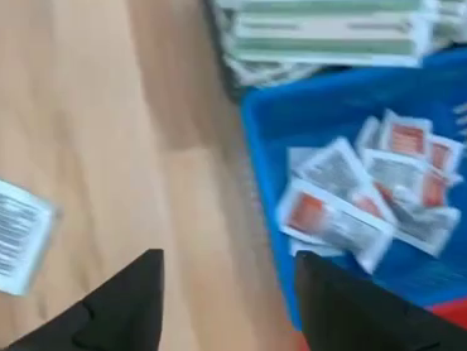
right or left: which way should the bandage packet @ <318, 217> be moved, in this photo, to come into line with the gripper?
left
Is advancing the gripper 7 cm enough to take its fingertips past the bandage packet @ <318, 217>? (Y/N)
N
